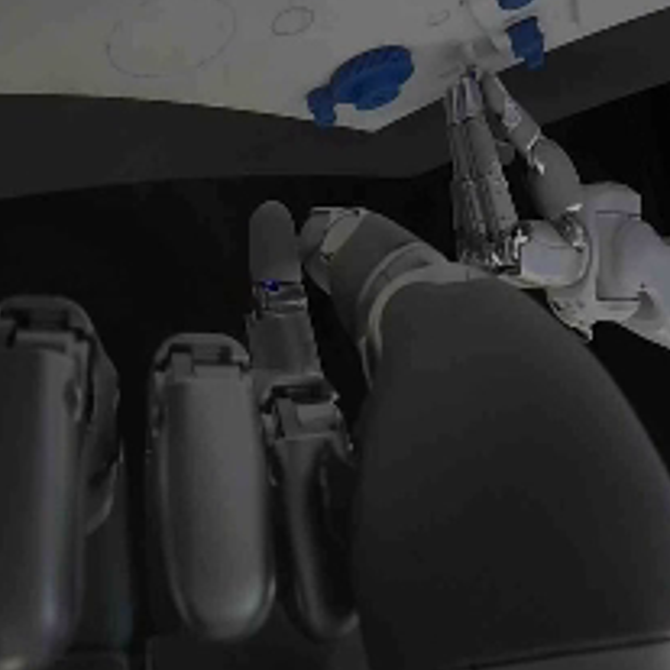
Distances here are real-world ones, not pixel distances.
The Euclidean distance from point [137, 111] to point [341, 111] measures 7.5 inches.
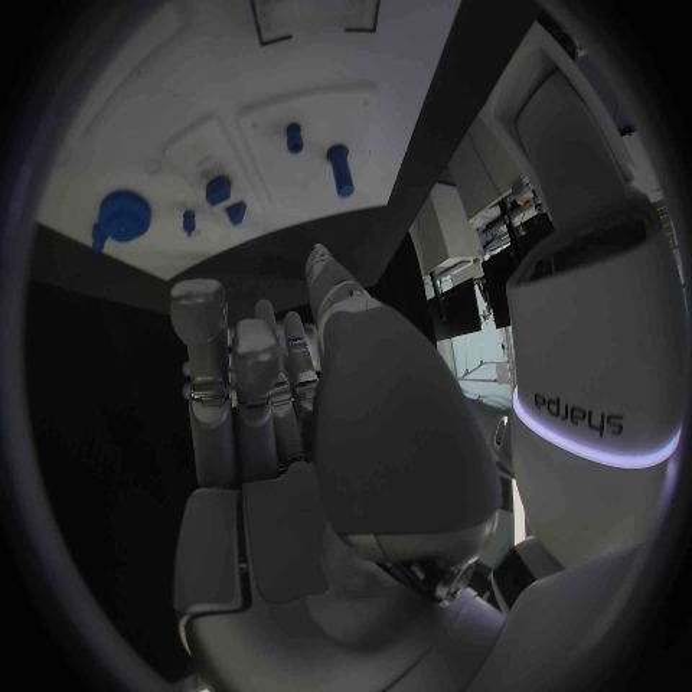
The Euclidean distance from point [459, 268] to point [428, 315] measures 20.8 inches.
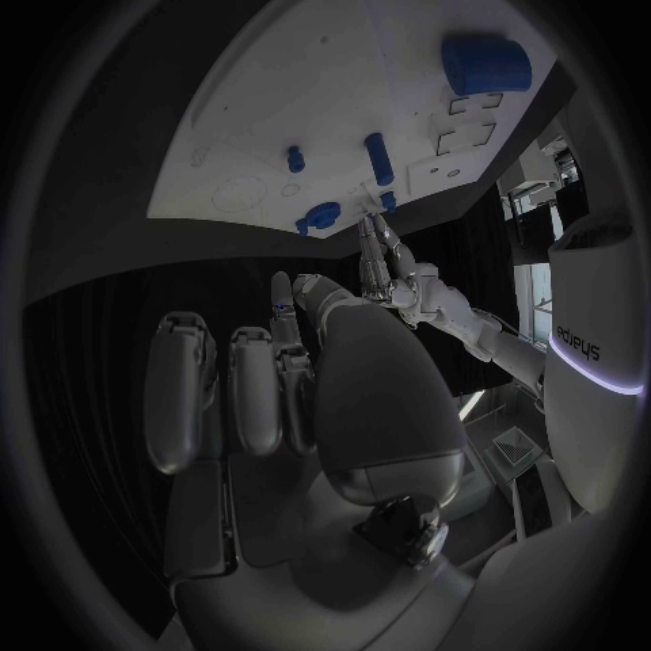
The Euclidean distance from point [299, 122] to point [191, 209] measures 5.3 inches.
